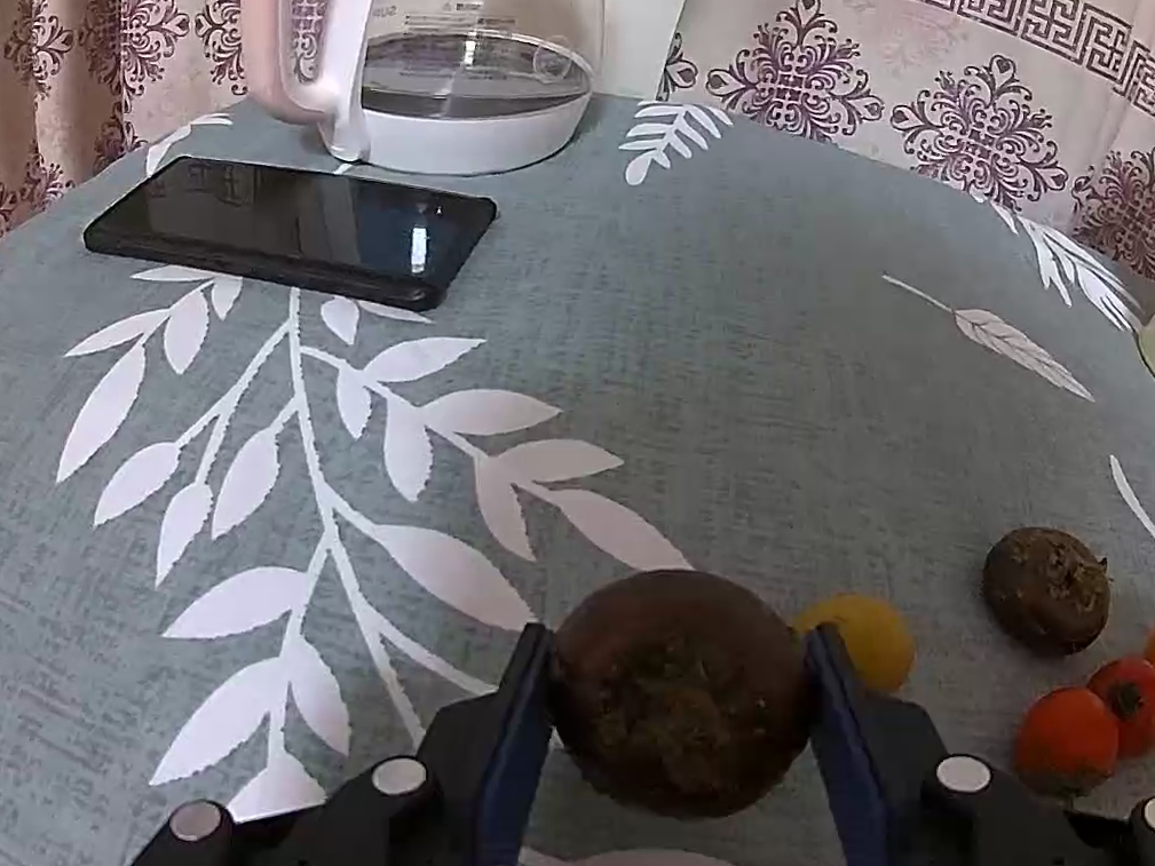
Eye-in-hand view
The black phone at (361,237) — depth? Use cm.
23.0 cm
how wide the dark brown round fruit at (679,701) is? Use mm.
40 mm
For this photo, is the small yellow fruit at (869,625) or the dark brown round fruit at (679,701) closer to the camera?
the dark brown round fruit
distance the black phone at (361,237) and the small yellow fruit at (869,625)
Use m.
0.213 m
